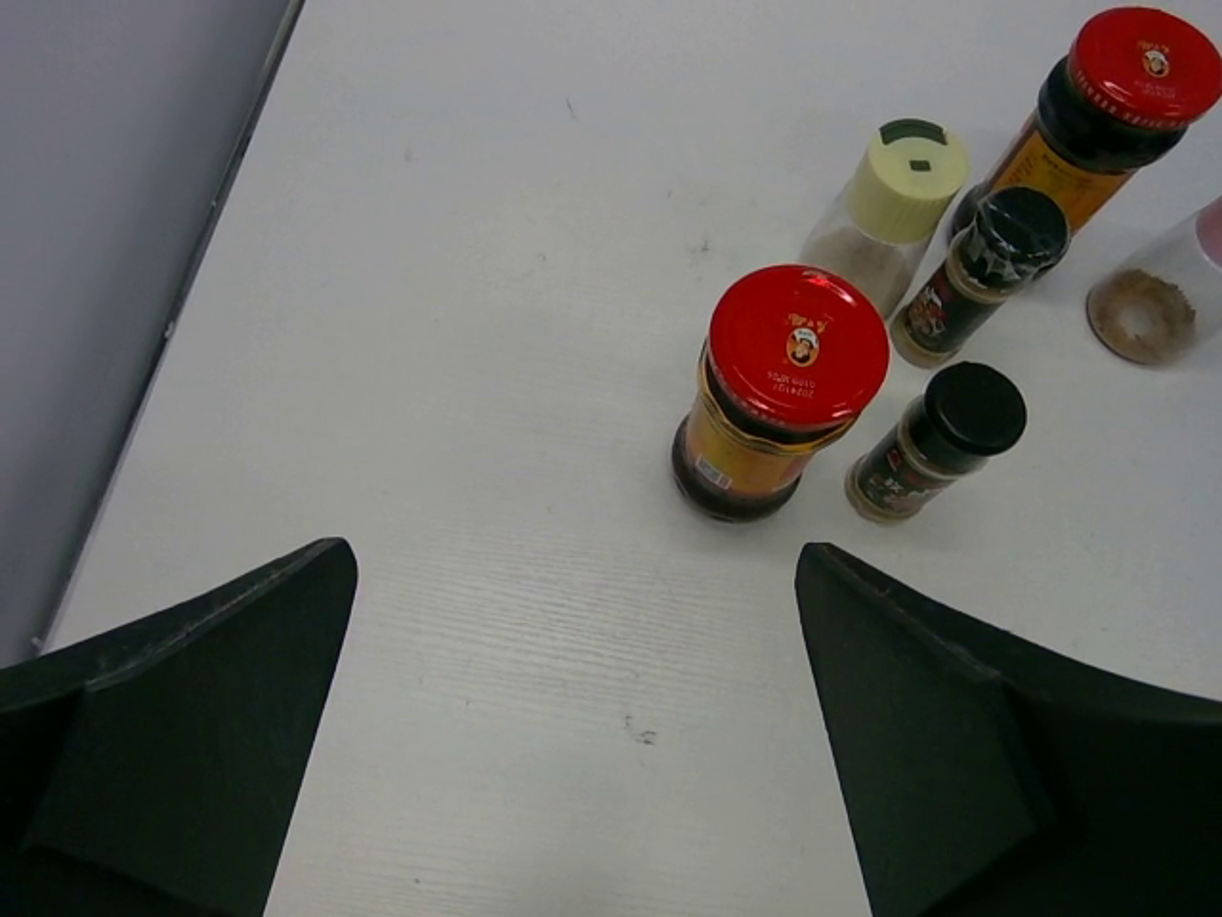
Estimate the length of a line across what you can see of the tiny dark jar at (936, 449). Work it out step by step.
Actual size ~ 3.6 cm
Endpoints: (907, 408), (956, 478)
Apparent size = sqrt((956 - 907)**2 + (478 - 408)**2) = 85 px
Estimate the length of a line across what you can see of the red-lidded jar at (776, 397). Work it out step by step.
Actual size ~ 5.7 cm
Endpoints: (707, 344), (831, 440)
Apparent size = sqrt((831 - 707)**2 + (440 - 344)**2) = 157 px
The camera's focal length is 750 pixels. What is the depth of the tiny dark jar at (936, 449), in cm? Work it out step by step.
Depth = focal length * actual size / apparent size = 750 * 3.6 / 85 = 31.8 cm
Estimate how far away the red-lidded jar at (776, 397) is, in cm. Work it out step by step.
Depth = focal length * actual size / apparent size = 750 * 5.7 / 157 = 27.2 cm
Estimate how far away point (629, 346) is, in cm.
41.2
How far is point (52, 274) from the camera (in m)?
0.38
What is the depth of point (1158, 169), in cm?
46.8
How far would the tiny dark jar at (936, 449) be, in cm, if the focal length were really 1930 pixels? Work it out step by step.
Depth = focal length * actual size / apparent size = 1930 * 3.6 / 85 = 81.7 cm
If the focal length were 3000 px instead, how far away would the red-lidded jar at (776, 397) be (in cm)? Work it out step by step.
Depth = focal length * actual size / apparent size = 3000 * 5.7 / 157 = 108.9 cm
